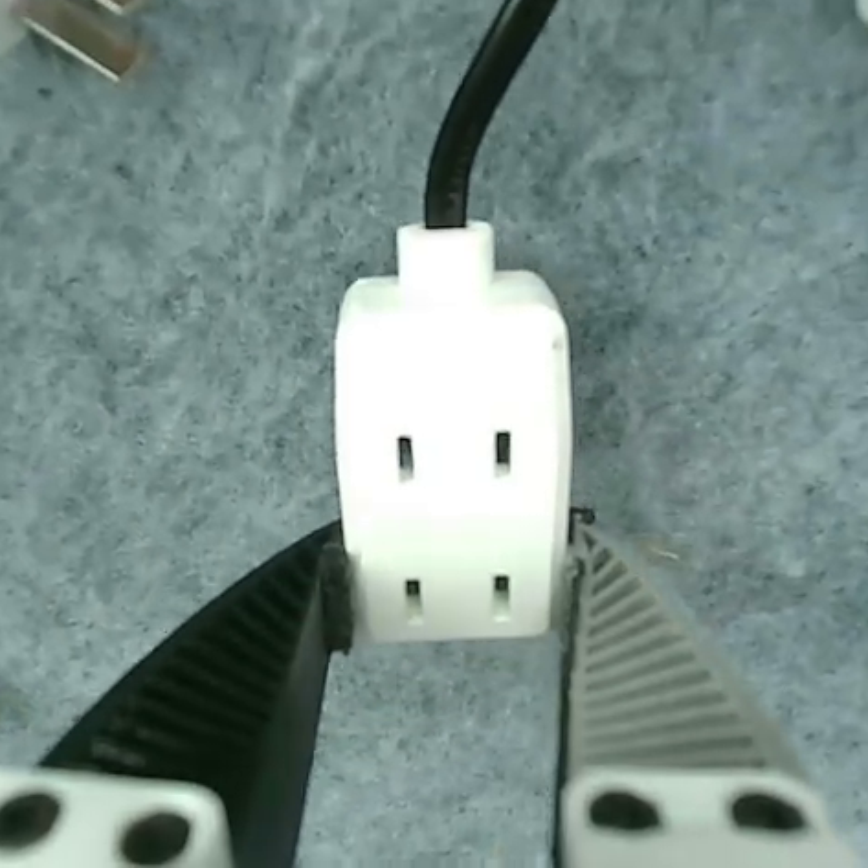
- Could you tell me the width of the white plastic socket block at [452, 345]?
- 3.1 cm wide.
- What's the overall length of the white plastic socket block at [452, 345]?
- About 5.8 cm, I think.
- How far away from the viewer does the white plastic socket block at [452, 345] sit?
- Approximately 10.2 cm.
